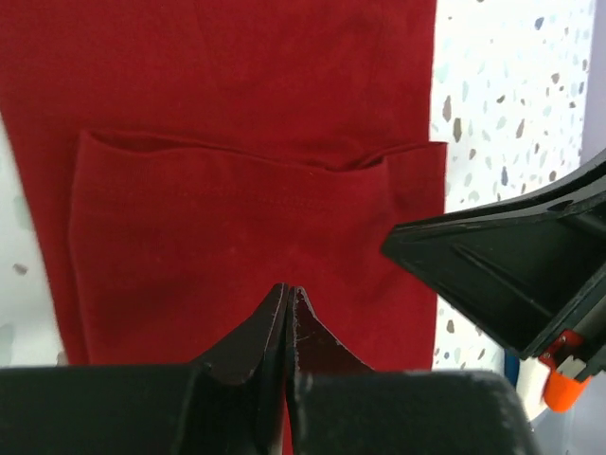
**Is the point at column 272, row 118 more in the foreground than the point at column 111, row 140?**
no

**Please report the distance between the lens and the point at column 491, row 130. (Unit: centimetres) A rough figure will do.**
~35cm

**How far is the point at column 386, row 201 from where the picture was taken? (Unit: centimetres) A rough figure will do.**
~26cm

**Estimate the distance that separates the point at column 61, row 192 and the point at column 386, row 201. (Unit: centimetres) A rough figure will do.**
~19cm

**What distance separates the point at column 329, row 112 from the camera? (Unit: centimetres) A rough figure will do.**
~22cm

